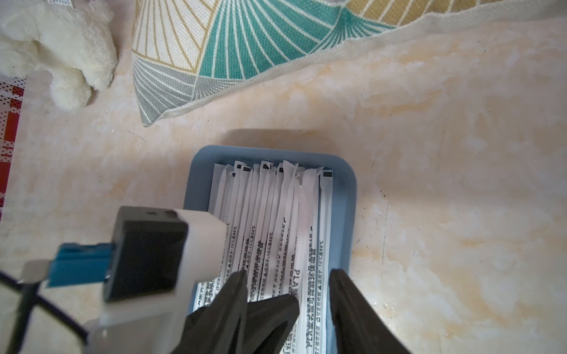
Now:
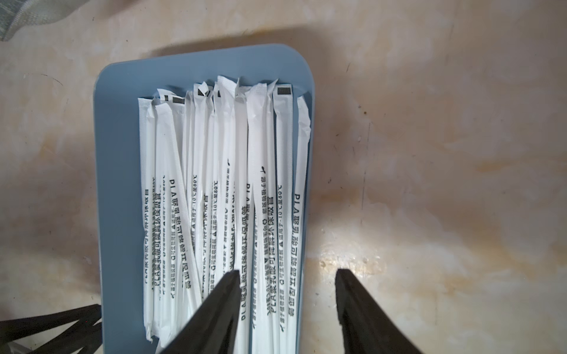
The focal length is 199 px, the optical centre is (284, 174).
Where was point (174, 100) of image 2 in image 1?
[244, 169]
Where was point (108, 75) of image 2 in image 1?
[205, 151]
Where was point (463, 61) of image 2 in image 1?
[448, 172]
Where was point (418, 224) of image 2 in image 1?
[424, 280]
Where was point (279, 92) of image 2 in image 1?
[324, 175]
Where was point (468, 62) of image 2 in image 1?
[451, 173]
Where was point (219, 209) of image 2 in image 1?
[272, 255]
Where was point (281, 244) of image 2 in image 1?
[319, 287]
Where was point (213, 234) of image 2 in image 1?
[264, 274]
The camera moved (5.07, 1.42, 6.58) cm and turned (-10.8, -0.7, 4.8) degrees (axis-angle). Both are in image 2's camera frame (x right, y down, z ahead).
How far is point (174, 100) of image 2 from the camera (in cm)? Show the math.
Match in image 1: (244, 169)
Lens distortion: small
Without the rotation = (244, 169) rotated by (10.8, 0.7, -4.8) degrees = (244, 134)
Shift in x = 244 − 174 = 70 px
Pixels from centre = 244 − 284 = -40 px
Depth = (focal length × move right − pixels from centre × move ahead) ÷ shift = (199 × 5.07 − (-40) × 6.58) ÷ 70 = (1008.93 − (-263.2)) ÷ 70 = 1272.13 ÷ 70 = 18.2 cm
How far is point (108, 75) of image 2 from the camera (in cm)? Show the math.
Match in image 1: (205, 151)
Lens distortion: small, but non-square pixels can throw off triangulation
Depth by eye ≈ 16.2 cm
